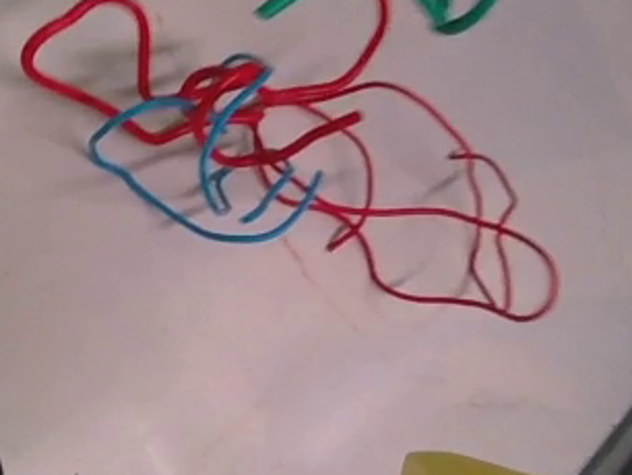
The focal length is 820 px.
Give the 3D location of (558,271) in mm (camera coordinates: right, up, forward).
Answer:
(90, -12, 328)

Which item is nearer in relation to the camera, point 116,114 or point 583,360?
point 116,114

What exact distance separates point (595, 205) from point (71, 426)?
254mm

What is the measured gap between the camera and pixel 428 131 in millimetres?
291

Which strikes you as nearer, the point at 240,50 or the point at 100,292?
the point at 100,292

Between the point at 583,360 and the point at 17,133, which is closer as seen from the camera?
the point at 17,133

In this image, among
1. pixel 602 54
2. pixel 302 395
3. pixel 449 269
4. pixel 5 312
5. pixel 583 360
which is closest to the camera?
pixel 5 312

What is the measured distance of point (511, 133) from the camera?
0.326m

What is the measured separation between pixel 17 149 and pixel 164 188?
0.134 feet

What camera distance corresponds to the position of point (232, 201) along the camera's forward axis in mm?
222

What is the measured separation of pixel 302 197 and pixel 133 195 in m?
0.058

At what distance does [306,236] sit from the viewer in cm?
23.9

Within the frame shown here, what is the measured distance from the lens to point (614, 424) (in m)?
0.331

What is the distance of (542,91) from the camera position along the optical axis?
0.349 m

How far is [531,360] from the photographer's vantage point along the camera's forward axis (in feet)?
0.995

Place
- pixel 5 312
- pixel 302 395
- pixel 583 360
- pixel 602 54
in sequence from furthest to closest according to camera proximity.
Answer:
pixel 602 54 → pixel 583 360 → pixel 302 395 → pixel 5 312

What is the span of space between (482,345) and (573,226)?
0.084 meters

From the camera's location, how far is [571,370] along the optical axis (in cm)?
31.8

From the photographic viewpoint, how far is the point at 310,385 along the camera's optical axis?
0.750 ft

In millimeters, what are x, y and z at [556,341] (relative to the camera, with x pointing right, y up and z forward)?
(86, -38, 316)

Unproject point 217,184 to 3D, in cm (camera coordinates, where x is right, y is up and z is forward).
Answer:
(-2.7, 1.4, 22.0)

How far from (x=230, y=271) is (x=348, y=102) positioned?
7.8cm

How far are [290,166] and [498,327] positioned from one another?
10.2 centimetres
